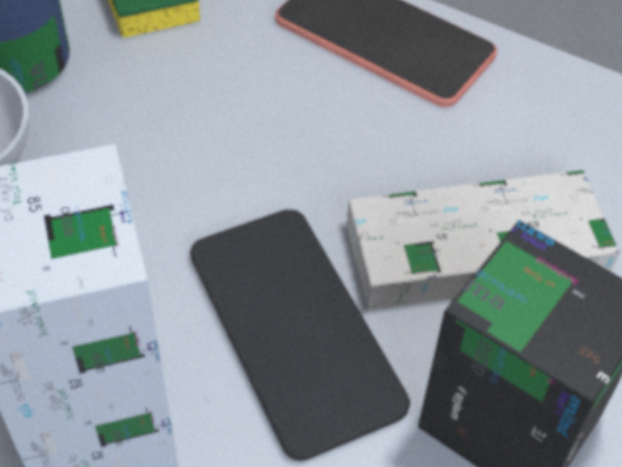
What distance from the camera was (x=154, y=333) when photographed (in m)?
0.440

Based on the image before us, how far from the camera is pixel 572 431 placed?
48.9cm

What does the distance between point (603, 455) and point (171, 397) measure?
0.785 feet

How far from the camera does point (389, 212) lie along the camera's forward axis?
643mm

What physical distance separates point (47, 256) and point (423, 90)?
15.04 inches

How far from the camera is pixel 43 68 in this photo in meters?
0.716

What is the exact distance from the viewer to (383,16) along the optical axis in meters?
0.776

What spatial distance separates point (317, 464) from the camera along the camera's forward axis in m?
0.571

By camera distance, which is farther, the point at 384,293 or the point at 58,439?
the point at 384,293

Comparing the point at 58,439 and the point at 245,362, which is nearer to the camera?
the point at 58,439

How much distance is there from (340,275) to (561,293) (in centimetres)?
17.8

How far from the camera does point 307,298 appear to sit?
0.625 m

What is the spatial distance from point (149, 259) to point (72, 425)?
18.4 cm

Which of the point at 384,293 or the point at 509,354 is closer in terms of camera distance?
the point at 509,354

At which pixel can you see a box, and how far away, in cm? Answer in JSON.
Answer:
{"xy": [65, 326], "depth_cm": 41.8}

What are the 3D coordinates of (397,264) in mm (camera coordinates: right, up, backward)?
(50, -18, -620)

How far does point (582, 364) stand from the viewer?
476 mm

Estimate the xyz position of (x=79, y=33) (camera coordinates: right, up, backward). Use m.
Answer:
(-0.169, 0.146, -0.769)
